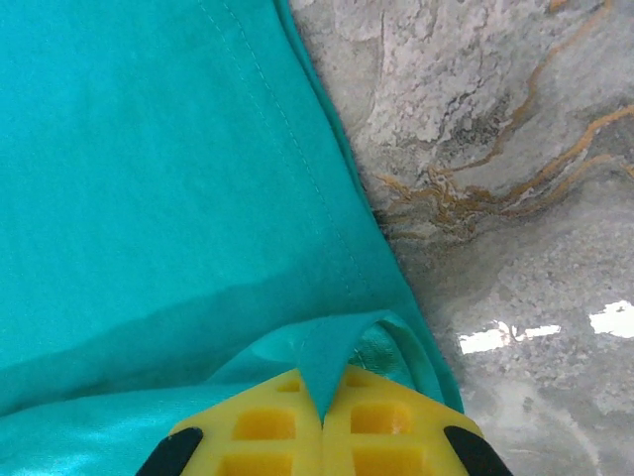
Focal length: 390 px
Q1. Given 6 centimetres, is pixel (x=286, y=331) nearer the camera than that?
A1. No

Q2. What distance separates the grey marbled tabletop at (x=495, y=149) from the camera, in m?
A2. About 0.091 metres from the camera.

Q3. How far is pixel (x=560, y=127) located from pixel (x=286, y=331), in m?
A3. It's about 0.091 metres.

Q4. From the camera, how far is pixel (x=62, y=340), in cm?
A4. Estimated at 17.3 centimetres.

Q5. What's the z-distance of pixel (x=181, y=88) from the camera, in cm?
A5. 11.4 centimetres from the camera.

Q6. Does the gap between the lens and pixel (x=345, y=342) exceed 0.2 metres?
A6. No

